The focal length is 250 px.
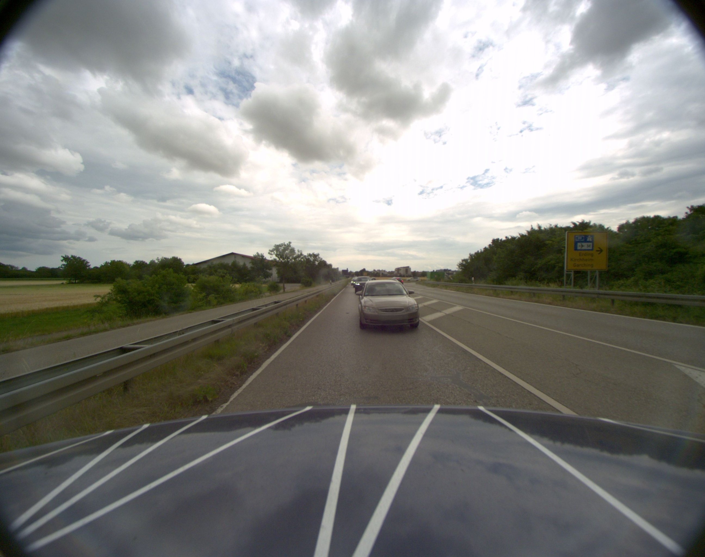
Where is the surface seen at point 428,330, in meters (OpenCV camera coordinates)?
(2.24, 1.49, 7.41)

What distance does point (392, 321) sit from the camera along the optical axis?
677 centimetres

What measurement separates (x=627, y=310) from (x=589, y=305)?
175 cm

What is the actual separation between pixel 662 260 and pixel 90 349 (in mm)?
28589

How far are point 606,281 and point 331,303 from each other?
810 inches

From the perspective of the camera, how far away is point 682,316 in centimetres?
745

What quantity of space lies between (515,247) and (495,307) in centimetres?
1803

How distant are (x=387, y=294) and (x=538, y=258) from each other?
23.8 meters

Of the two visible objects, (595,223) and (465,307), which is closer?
(465,307)

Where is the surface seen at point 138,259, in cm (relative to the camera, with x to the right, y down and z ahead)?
(-6119, -603, 7016)

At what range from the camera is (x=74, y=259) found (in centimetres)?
6783

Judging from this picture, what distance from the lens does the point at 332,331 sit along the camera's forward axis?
7.79m

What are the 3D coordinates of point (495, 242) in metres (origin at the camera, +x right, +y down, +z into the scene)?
(28.72, -7.88, 50.37)

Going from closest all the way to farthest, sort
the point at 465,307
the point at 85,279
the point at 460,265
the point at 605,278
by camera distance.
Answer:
the point at 465,307, the point at 605,278, the point at 460,265, the point at 85,279

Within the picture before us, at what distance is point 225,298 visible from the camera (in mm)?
17536

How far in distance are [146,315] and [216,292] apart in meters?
5.47

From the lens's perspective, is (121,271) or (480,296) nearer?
(480,296)

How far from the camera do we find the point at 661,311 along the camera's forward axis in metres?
7.97

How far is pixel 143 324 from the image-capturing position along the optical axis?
31.5 ft

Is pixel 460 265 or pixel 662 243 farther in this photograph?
pixel 460 265

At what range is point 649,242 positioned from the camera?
1767 cm

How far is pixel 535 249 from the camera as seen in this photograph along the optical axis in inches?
986

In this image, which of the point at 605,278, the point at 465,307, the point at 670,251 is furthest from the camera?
the point at 605,278
